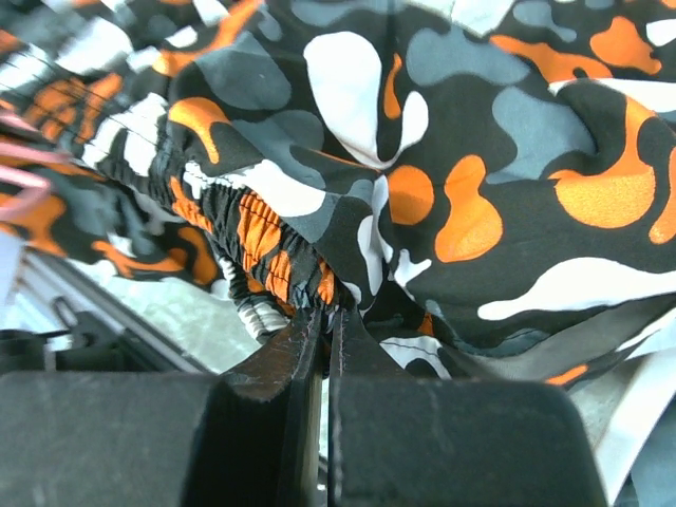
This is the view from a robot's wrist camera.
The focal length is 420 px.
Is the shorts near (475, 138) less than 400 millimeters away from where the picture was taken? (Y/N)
Y.
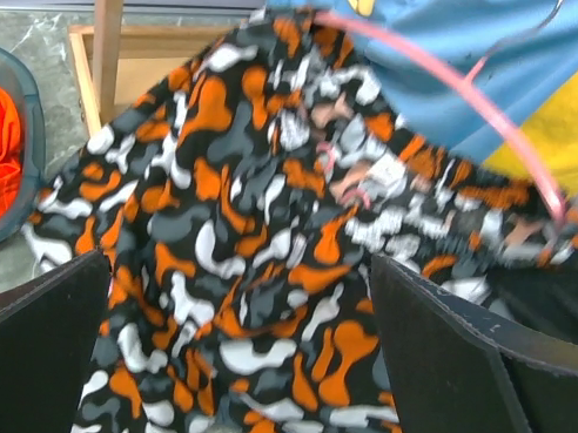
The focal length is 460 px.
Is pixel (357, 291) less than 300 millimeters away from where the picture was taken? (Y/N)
N.
